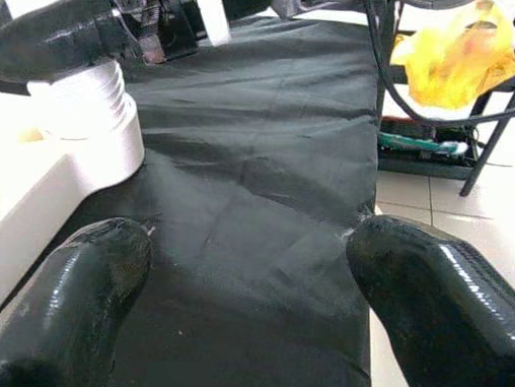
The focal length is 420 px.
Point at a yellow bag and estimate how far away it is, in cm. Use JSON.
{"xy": [456, 53], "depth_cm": 85.1}
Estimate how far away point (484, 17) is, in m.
0.823
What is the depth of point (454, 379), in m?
0.065
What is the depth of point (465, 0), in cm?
17.4
